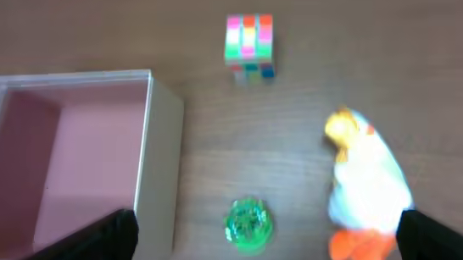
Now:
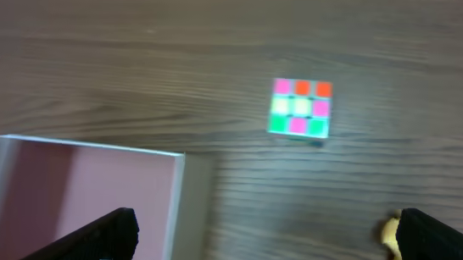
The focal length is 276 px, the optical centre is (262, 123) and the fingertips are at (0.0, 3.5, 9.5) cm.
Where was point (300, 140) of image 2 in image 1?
[253, 67]
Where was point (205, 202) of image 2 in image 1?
[179, 136]
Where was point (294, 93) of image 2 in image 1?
[243, 25]
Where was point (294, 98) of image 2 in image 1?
[243, 28]
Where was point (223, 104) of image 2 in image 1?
[190, 57]
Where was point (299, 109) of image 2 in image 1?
[248, 36]
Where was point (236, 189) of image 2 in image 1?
[205, 122]
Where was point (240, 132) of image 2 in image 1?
[206, 79]
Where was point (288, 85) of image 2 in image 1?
[238, 18]
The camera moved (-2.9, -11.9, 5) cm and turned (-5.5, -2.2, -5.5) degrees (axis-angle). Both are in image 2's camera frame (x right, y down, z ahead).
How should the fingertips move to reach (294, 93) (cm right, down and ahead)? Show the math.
Match in image 1: (243, 25)
Lens distortion: small
Corrected for the turn = (243, 25) rotated by (5.5, 2.2, 5.5) degrees = (264, -7)
Shift in y = -7 − 93 = -100 px
Pixels from centre = -7 − 123 = -130 px
Depth = (focal length × move down − pixels from centre × move ahead) ÷ shift = (276 × (-11.9) − (-130) × 5) ÷ (-100) = (-3284.4 − (-650)) ÷ (-100) = -2634.4 ÷ (-100) = 26.3 cm
Right of the camera = (x − centre x) × depth ÷ focal length = (294 − 262) × 26.3 ÷ 276 = 3.0 cm
Down from the camera = (y − centre y) × depth ÷ focal length = (93 − 123) × 26.3 ÷ 276 = -2.9 cm
Offset = (right, down, depth) − fingertips = (3.0, -2.9, 26.3) − (0.0, 3.5, 9.5) = (3.0, -6.4, 16.8) cm
Between the fingers? no
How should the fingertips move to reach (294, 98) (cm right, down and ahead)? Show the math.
Match in image 1: (243, 28)
Lens distortion: small
Corrected for the turn = (243, 28) rotated by (5.5, 2.2, 5.5) degrees = (264, -4)
Shift in y = -4 − 98 = -102 px
Pixels from centre = -4 − 123 = -127 px
Depth = (focal length × move down − pixels from centre × move ahead) ÷ shift = (276 × (-11.9) − (-127) × 5) ÷ (-102) = (-3284.4 − (-635)) ÷ (-102) = -2649.4 ÷ (-102) = 26.0 cm
Right of the camera = (x − centre x) × depth ÷ focal length = (294 − 262) × 26.0 ÷ 276 = 3.0 cm
Down from the camera = (y − centre y) × depth ÷ focal length = (98 − 123) × 26.0 ÷ 276 = -2.4 cm
Offset = (right, down, depth) − fingertips = (3.0, -2.4, 26.0) − (0.0, 3.5, 9.5) = (3.0, -5.9, 16.5) cm
Between the fingers? no
